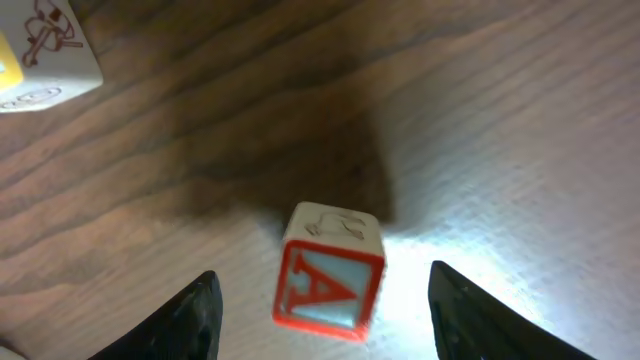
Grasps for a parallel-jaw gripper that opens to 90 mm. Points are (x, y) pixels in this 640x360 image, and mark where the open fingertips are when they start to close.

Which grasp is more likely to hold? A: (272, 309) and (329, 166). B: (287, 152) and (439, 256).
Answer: A

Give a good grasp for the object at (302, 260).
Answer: [[256, 239], [404, 266]]

